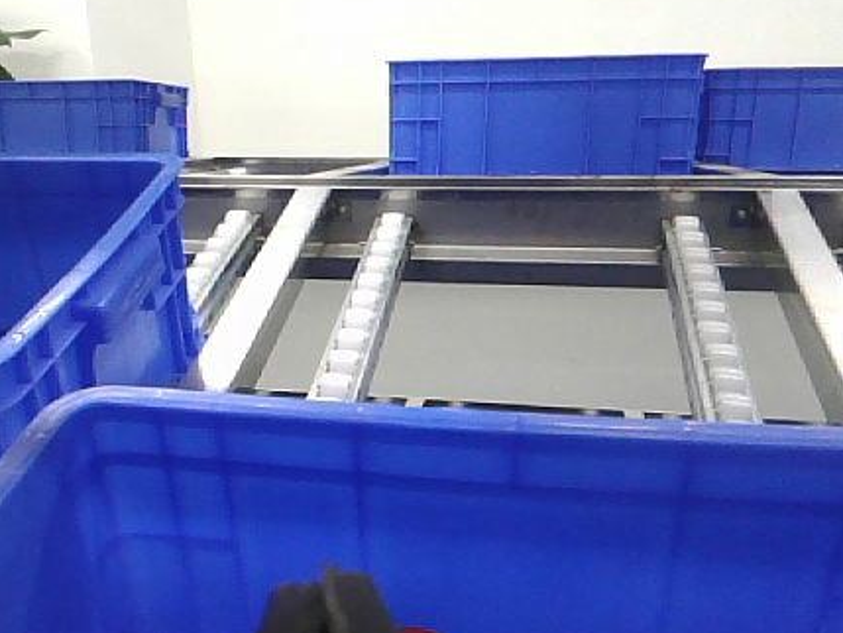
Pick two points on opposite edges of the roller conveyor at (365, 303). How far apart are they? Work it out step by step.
True size ≈ 4.4 cm
Endpoints: (347, 296), (392, 314)
Size in the image = √((392 − 347)² + (314 − 296)²) = 48 px
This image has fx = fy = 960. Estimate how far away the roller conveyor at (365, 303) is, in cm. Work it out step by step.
Distance = focal length × true size ÷ size in the image = 960 × 4.4 ÷ 48 = 88.0 cm
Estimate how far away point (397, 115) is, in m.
1.257
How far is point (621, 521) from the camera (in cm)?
40.9
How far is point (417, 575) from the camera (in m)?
0.447
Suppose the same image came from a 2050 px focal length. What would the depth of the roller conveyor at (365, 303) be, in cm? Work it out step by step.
Distance = focal length × true size ÷ size in the image = 2050 × 4.4 ÷ 48 = 187.9 cm
